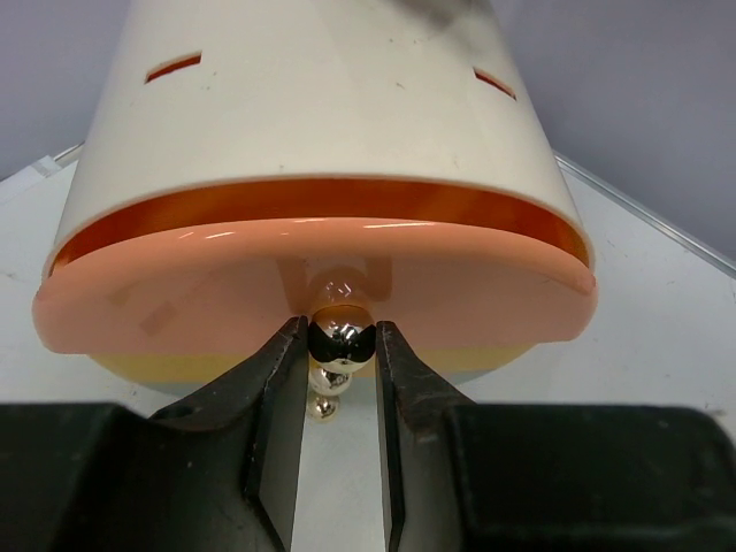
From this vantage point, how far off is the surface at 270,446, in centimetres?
8.2 centimeters.
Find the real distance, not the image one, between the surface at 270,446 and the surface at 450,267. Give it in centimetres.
6.9 centimeters.
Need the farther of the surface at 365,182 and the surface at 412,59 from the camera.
The surface at 412,59.
